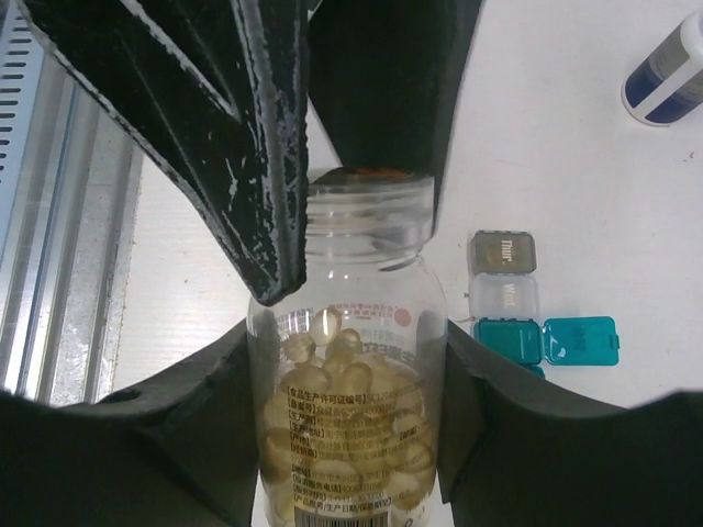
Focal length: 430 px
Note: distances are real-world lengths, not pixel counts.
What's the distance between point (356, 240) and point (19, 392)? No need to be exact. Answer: 30 cm
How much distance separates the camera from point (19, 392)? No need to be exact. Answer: 27 cm
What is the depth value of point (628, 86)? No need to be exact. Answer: 32 cm
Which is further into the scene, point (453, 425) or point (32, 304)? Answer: Point (32, 304)
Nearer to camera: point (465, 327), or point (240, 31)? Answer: Point (240, 31)
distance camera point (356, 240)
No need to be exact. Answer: 9 cm
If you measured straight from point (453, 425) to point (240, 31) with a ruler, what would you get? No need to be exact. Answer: 9 cm
